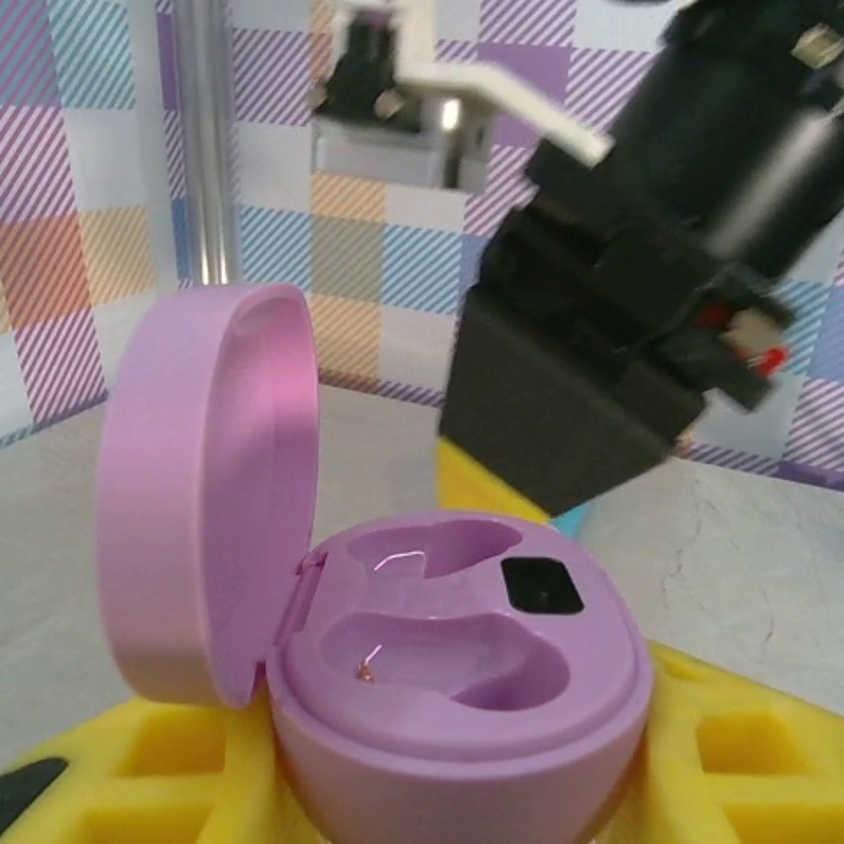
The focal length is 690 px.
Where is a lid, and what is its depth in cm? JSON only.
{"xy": [192, 493], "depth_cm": 4.9}
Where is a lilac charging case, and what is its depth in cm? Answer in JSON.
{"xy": [466, 677], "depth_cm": 6.8}
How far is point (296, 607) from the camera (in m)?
0.076
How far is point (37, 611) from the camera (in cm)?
39.1
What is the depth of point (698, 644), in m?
0.409
